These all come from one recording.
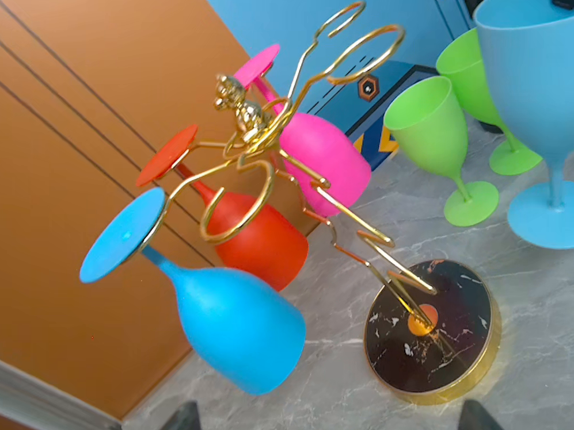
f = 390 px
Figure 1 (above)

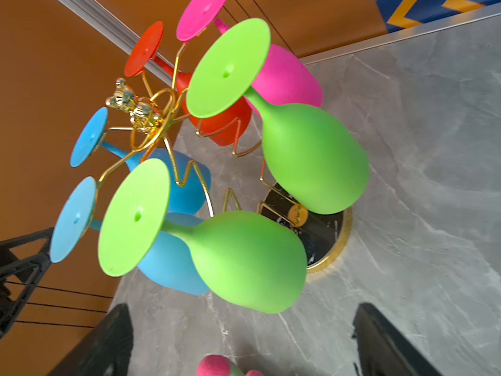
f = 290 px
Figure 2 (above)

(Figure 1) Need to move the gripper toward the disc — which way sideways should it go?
right
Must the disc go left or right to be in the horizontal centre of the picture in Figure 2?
right
